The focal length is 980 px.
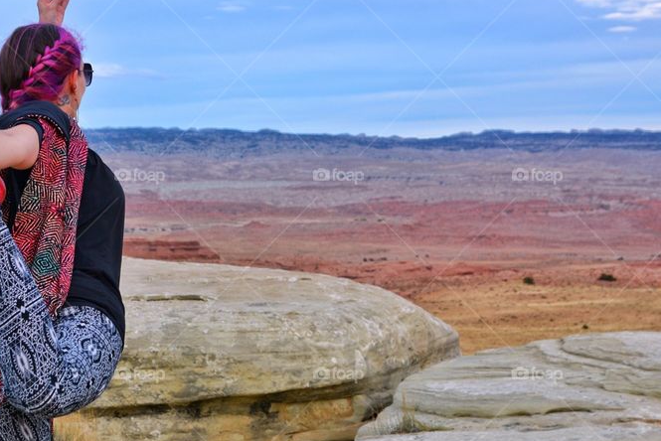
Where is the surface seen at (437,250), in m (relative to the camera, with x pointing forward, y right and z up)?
(24.54, 2.69, -0.76)

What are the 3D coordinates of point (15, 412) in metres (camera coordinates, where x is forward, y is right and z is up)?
(2.82, -0.91, -0.55)

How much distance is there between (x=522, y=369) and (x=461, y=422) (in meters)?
0.97

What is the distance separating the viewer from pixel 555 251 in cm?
2550

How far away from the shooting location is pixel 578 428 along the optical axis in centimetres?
545

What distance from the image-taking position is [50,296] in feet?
8.83

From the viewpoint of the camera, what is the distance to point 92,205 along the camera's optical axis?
2.91 meters

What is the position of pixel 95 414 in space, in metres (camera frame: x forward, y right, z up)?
(6.69, -1.60, -1.32)

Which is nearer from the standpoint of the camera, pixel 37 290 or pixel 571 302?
pixel 37 290

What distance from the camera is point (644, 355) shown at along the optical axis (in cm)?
678

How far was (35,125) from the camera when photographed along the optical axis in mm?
2727

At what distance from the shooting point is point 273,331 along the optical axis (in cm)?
705

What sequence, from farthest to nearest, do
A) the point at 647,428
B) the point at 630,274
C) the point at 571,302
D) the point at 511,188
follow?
1. the point at 511,188
2. the point at 630,274
3. the point at 571,302
4. the point at 647,428

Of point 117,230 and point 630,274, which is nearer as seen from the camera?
point 117,230

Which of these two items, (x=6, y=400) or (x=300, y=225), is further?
(x=300, y=225)

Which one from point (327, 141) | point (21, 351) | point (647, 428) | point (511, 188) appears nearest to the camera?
point (21, 351)

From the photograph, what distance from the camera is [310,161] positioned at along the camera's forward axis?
4066 cm

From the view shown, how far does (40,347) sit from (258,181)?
110 feet

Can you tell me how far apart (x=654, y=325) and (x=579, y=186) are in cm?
2395

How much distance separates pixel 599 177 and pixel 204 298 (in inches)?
1400

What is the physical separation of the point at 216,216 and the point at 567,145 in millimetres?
25577

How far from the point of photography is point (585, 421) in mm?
5673

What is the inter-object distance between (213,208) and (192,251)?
6543 millimetres
